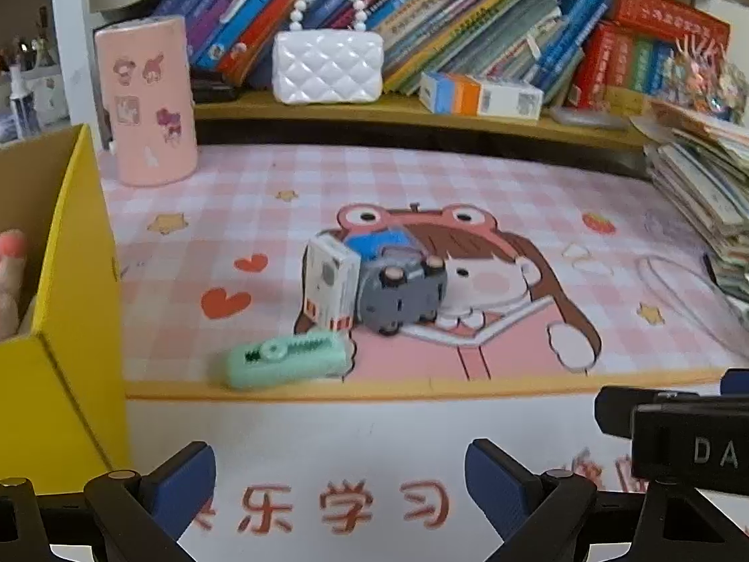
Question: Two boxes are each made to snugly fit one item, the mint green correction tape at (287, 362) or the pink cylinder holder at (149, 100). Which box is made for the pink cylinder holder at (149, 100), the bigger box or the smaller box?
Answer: the bigger box

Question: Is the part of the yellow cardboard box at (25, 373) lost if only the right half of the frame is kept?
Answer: yes

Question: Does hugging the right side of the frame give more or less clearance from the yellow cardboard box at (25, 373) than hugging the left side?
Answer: more

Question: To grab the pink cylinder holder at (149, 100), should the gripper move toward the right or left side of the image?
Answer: left

